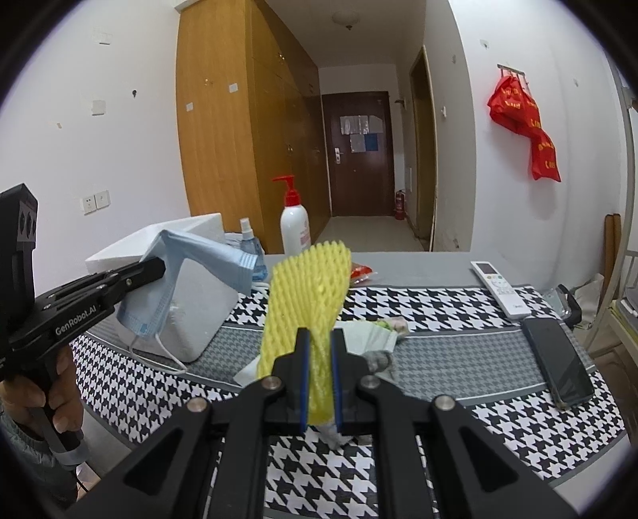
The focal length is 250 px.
Is the pump bottle near (x=294, y=224) or is the bench near (x=459, y=315) the farther one from the camera?
pump bottle
In this photo, does the spot at pixel (x=465, y=195) lie less than 70 cm from the point the shot was taken from? (Y/N)
N
How far does the spot at pixel (x=157, y=197) lie from the point of view of this shot, in cm? Number only.
124
Estimate depth: the spot at pixel (x=438, y=384). In cm, please. Number only.
23
Find the depth of the spot at pixel (x=274, y=301). In cm, please. Number only.
16
Please tell me whether the spot at pixel (x=325, y=147) or the spot at pixel (x=379, y=358) is farther from the camera.
spot at pixel (x=325, y=147)
what depth is the spot at pixel (x=375, y=115) at
In cm, please. Number only.
312
